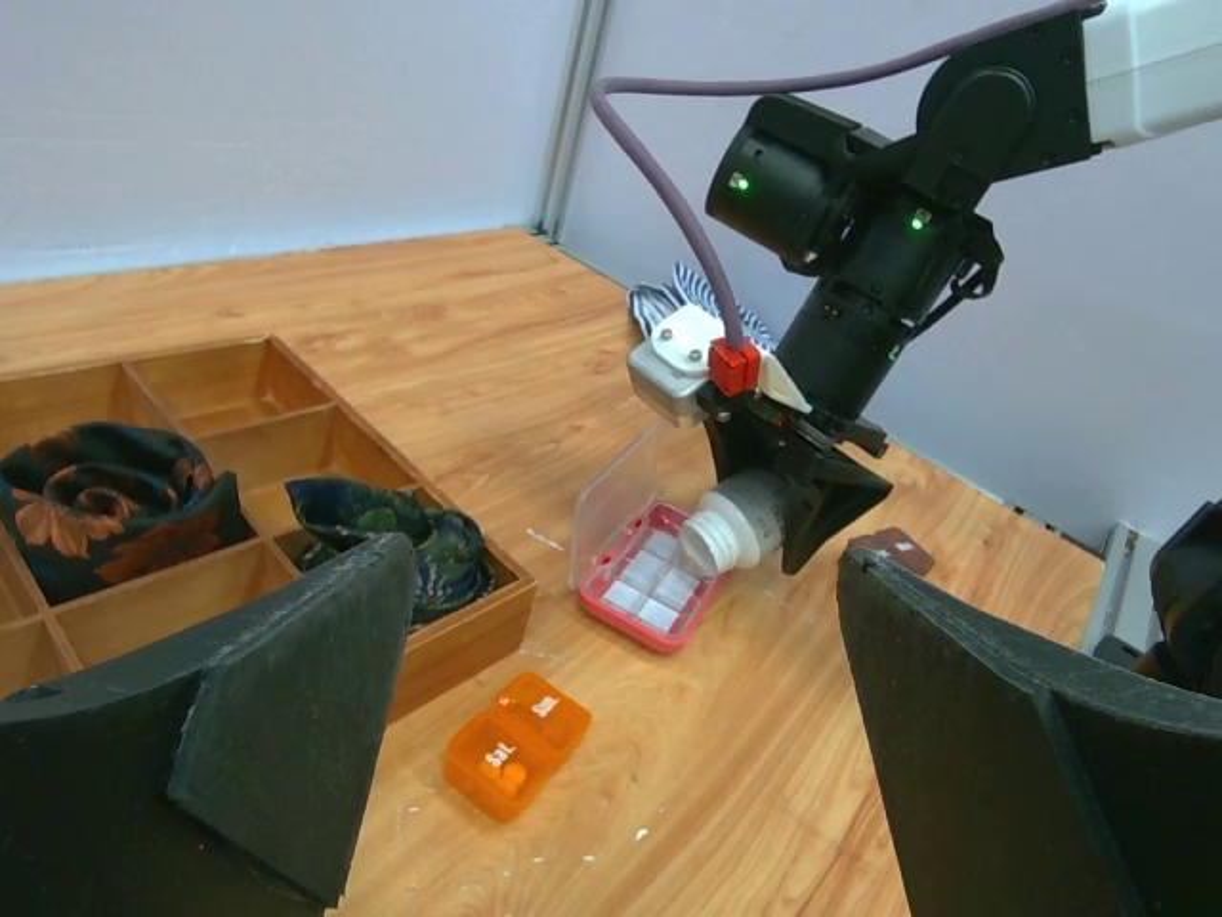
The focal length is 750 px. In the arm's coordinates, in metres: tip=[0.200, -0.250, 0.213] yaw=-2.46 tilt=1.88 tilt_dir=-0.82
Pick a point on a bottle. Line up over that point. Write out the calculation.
Bottle: at (736, 526)
Where the gripper would land: below the picture
Gap right in the picture ≈ 0.097 m
Gap up in the picture ≈ 0.218 m
Picture right, in the arm's axes = (cos(yaw), sin(yaw)) = (cos(-2.46), sin(-2.46)) = (-0.777, -0.630)
Picture up, in the arm's axes = (-sin(yaw), cos(yaw)) = (0.630, -0.777)
Move = gap right * picture right + gap up * picture up = 0.097 * (-0.777, -0.630) + 0.218 * (0.630, -0.777) = (0.062, -0.230) m
New position = tip + move = (0.200, -0.250) + (0.062, -0.230) = (0.262, -0.480) m
Length of the move = sqrt(0.062^2 + (-0.230)^2) = 0.238 m
Lined up to begin with (within 0.02 m)? 0.238 >= 0.02, so no
